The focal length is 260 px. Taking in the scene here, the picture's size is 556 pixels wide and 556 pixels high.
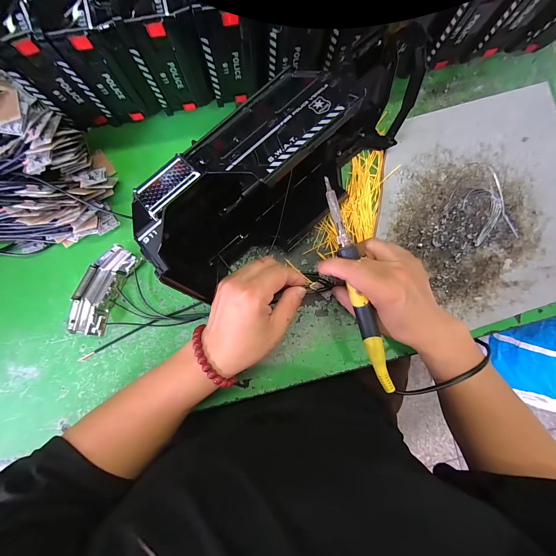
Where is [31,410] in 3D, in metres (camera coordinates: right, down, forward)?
(-0.272, 0.147, 0.287)

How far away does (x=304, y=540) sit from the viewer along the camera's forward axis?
0.480ft

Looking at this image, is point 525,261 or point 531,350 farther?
point 531,350

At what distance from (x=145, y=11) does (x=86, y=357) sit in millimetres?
322

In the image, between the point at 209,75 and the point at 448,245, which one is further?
the point at 448,245

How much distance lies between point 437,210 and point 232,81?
0.869ft

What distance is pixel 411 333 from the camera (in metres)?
0.247

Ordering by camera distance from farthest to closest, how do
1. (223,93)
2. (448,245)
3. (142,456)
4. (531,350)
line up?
(531,350), (448,245), (223,93), (142,456)

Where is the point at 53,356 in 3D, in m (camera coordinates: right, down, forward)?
(-0.249, 0.087, 0.287)

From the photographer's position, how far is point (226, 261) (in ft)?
0.966

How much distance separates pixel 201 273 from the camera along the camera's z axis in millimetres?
284

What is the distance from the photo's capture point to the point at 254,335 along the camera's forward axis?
0.219 meters

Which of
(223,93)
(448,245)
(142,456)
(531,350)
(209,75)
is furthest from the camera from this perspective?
(531,350)

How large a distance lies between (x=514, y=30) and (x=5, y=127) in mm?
526

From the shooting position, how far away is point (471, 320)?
30.1 centimetres

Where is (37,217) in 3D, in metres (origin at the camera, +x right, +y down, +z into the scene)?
(-0.236, -0.059, 0.255)

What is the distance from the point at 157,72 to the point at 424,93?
307 mm

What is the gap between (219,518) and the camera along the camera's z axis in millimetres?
151

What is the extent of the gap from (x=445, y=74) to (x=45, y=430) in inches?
24.73

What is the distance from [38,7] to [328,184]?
0.246 metres

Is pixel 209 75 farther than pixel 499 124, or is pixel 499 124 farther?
pixel 499 124

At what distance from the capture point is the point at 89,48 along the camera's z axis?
201mm

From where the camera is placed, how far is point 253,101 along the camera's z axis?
215mm
